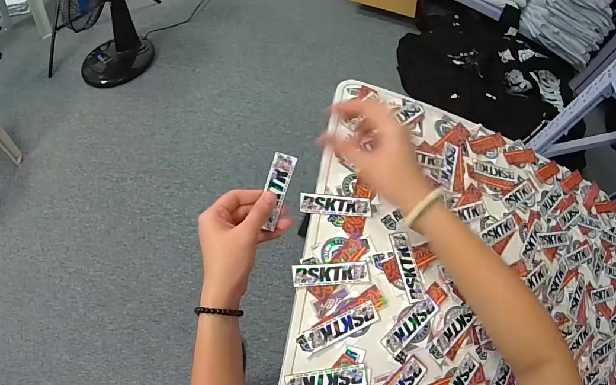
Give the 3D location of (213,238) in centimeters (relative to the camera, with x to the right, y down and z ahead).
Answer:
(-9.2, 4.3, 34.5)

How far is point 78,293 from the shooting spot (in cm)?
76.6

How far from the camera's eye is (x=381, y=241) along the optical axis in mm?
409

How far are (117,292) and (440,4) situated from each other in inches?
71.06

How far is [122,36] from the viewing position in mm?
1049

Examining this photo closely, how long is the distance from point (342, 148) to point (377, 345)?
206 mm

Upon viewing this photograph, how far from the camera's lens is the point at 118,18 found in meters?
0.989

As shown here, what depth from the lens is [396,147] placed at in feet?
1.129

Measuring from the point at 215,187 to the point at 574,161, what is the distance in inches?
51.92

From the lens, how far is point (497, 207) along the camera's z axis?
468 mm

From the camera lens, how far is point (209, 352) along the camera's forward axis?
0.306 meters

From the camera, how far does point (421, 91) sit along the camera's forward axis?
1156 millimetres

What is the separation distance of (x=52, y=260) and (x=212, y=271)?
2.468 ft

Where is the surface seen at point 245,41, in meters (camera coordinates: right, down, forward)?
(-0.224, -0.570, 1.254)

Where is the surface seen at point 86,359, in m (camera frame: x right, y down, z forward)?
(-0.541, 0.373, 0.688)

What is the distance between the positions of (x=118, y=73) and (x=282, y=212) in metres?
1.096

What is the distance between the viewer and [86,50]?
1157mm
